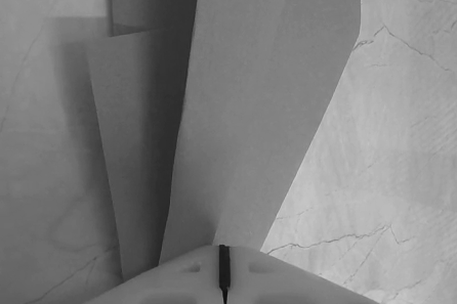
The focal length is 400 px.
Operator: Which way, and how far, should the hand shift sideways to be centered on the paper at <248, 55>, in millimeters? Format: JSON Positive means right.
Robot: {"right_mm": 5}
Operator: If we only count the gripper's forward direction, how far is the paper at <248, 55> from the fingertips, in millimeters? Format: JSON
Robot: {"estimate_mm": 19}
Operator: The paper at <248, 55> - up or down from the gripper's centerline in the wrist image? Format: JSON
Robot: {"estimate": "up"}
